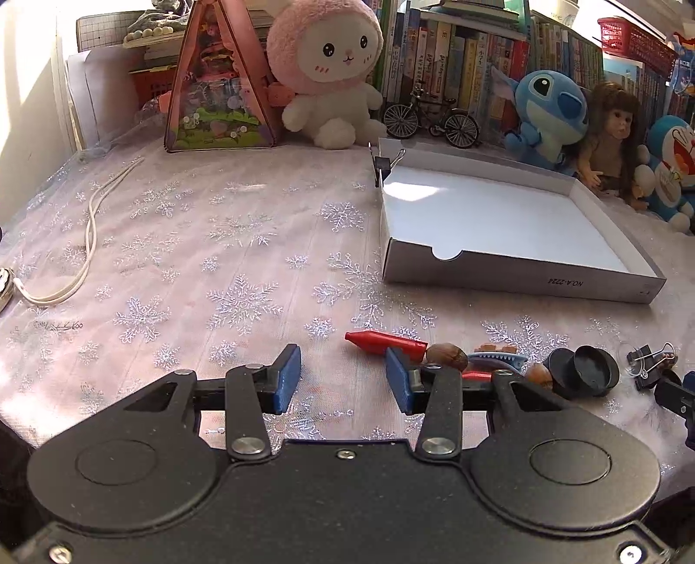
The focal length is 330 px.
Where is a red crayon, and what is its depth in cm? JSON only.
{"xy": [372, 341], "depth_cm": 17.2}
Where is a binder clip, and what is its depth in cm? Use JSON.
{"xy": [382, 165], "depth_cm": 30.1}
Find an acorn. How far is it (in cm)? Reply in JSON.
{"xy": [442, 353], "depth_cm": 16.5}
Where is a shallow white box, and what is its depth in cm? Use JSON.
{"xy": [467, 220], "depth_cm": 29.9}
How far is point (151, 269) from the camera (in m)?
0.217
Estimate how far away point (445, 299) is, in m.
0.217
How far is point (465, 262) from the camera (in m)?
0.207
